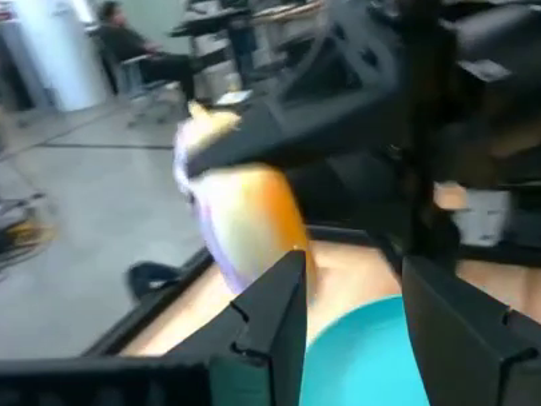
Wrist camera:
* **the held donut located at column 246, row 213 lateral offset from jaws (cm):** 3.4 to the left
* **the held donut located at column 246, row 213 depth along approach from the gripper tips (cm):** 3.0
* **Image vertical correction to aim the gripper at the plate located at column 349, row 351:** down
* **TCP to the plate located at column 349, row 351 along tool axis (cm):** 21.4
